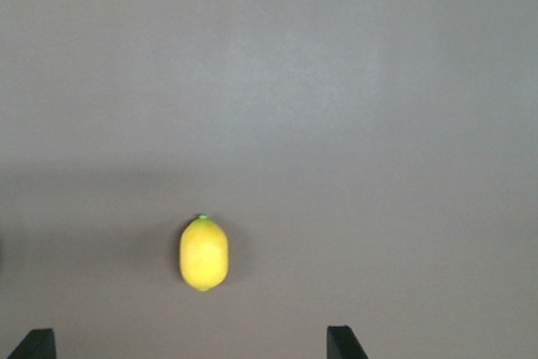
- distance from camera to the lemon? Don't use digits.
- Fifty-five centimetres.
